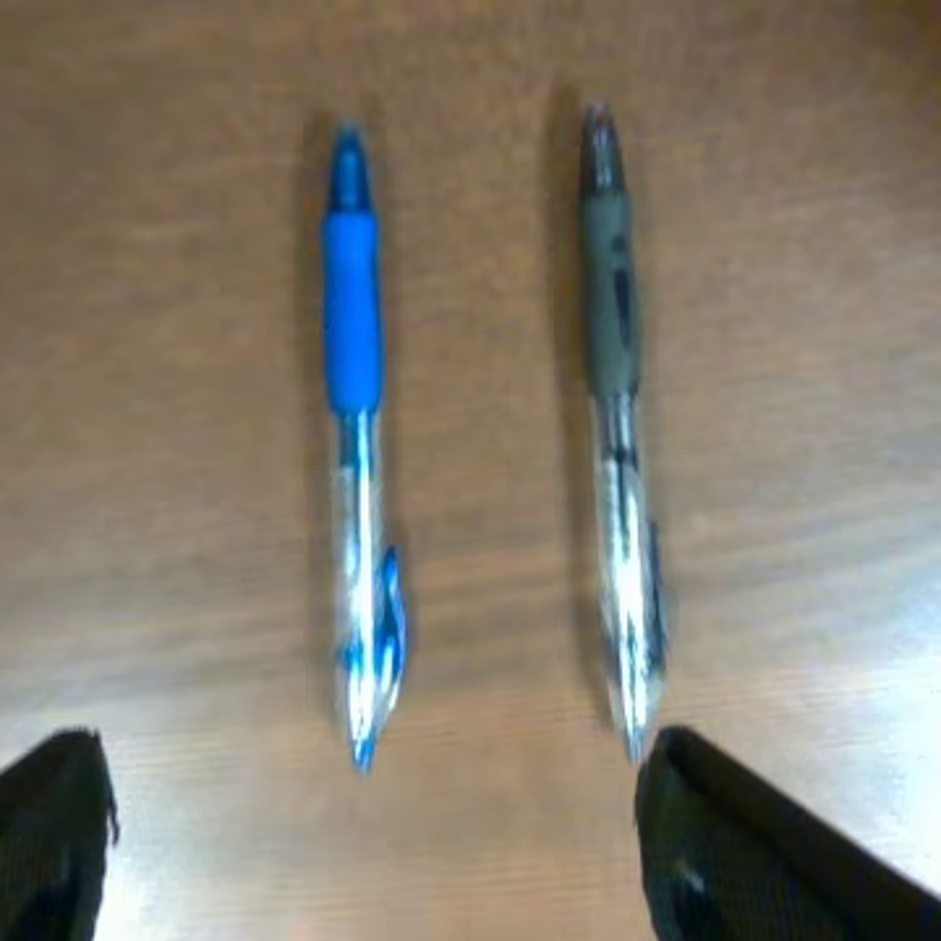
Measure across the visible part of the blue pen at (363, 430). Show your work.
Actual span ≈ 14.5 cm
Edges: (352, 126), (375, 748)
Span in pixels = √((375 - 352)² + (748 - 126)²) = 622 px
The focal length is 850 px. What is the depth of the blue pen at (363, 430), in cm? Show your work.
Depth = focal length · actual span / span in pixels = 850 · 14.5 / 622 = 19.8 cm
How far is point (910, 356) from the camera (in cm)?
18.3
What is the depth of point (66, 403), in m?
0.197
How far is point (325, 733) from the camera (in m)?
0.215
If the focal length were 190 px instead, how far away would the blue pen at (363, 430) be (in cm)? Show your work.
Depth = focal length · actual span / span in pixels = 190 · 14.5 / 622 = 4.4 cm
